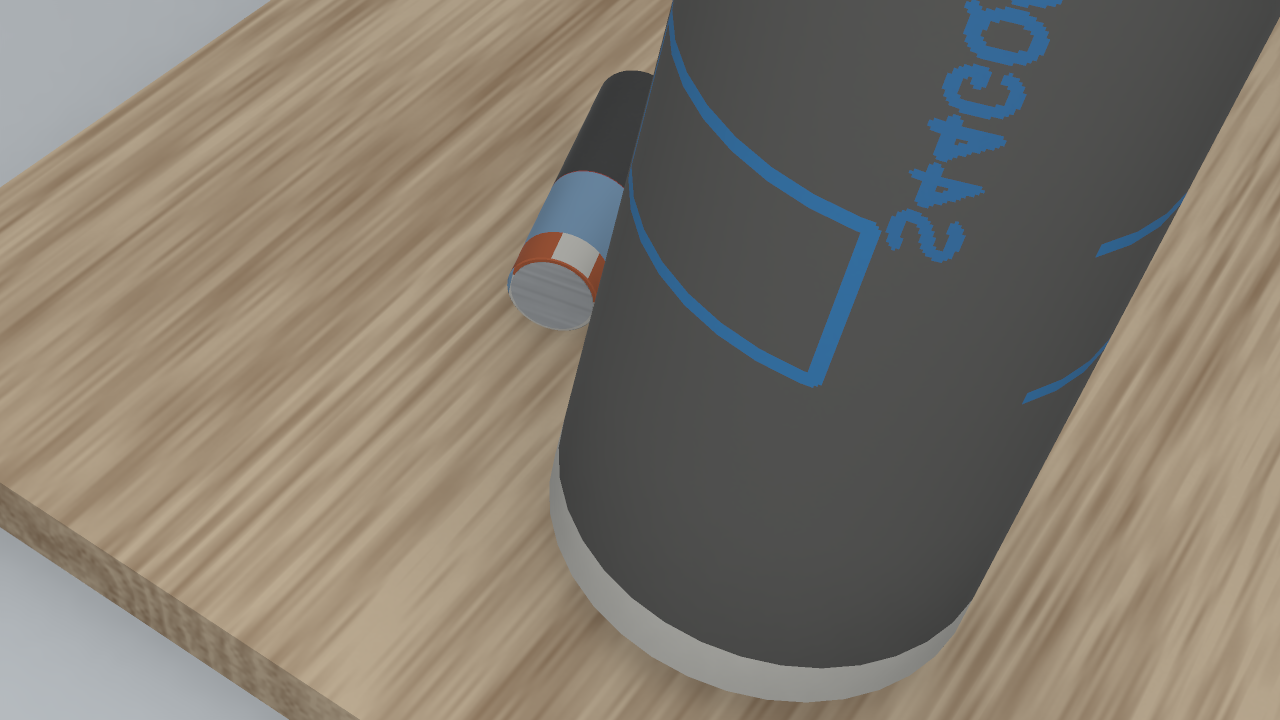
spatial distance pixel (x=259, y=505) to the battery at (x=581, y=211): 68 mm
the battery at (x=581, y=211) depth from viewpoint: 308 mm
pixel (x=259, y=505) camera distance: 277 mm
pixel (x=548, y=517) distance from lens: 285 mm
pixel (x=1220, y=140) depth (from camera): 378 mm
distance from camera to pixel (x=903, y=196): 202 mm
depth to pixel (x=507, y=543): 280 mm
